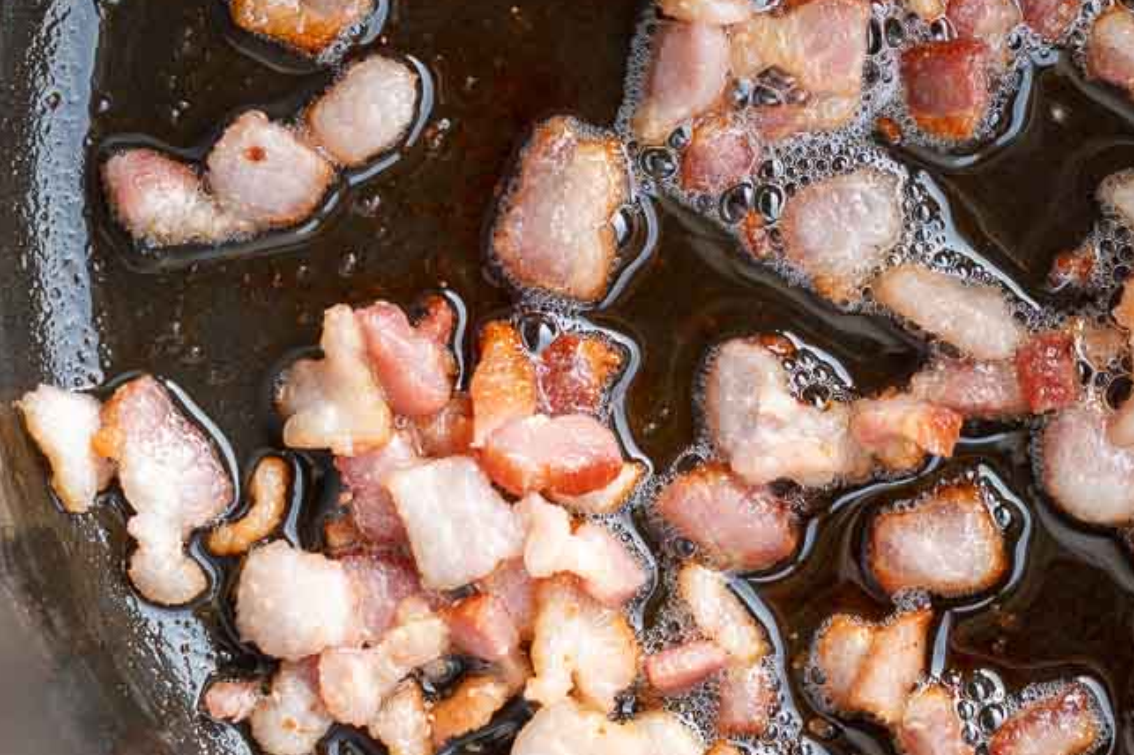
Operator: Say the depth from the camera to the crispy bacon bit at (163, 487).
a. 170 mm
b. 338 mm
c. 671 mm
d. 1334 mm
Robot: b.
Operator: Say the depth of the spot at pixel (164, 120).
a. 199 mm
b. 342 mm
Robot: b.
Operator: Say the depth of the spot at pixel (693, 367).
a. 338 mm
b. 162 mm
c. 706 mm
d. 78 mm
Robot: a.
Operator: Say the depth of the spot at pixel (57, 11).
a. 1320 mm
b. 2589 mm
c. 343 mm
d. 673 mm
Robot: c.
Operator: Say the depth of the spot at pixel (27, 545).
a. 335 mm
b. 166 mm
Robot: a.
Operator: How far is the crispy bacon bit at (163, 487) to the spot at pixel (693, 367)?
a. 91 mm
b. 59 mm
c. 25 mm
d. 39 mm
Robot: b.
